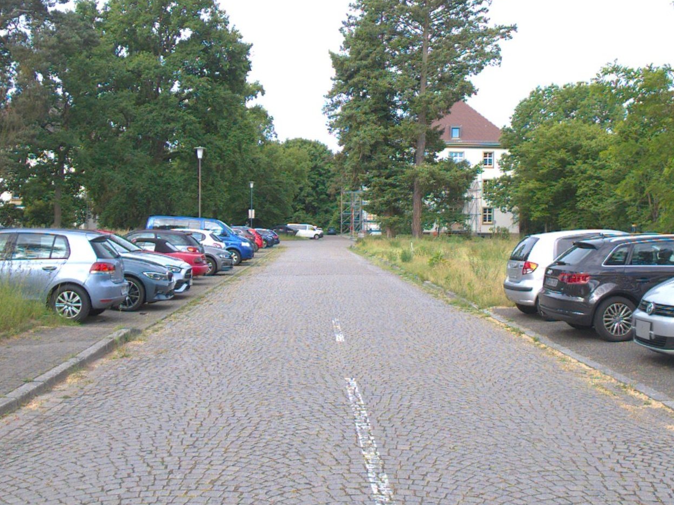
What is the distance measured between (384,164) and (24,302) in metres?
67.5

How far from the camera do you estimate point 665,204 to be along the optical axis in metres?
19.4

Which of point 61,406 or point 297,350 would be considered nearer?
point 61,406

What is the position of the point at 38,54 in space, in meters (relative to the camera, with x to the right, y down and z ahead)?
(-20.65, -13.08, 60.11)

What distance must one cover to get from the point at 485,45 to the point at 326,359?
6670cm

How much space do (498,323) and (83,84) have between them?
65.4 metres

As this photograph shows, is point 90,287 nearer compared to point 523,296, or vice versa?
point 90,287

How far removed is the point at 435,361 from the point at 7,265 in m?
6.12

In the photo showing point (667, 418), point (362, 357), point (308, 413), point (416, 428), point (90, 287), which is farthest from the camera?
point (90, 287)

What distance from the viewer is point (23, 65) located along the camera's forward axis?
196 feet

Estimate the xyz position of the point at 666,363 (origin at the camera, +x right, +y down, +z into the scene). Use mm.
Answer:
(3934, 1269, 10547)

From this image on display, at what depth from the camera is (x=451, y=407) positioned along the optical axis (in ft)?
25.2

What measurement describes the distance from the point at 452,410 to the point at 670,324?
3.66 metres

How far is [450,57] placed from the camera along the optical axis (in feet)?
244

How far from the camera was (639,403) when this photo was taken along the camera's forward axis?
28.1 feet

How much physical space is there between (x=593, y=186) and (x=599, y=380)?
2786 inches

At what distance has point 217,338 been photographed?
12809mm

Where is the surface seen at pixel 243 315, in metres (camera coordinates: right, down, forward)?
(-1.71, 1.09, 16.07)

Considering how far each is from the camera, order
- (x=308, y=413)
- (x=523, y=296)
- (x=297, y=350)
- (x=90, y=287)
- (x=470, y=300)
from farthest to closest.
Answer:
(x=470, y=300), (x=523, y=296), (x=90, y=287), (x=297, y=350), (x=308, y=413)

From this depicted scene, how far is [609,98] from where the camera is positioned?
1894cm

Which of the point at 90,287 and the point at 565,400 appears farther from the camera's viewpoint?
the point at 90,287

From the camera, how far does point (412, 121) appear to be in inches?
3016

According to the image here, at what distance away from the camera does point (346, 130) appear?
7777 centimetres
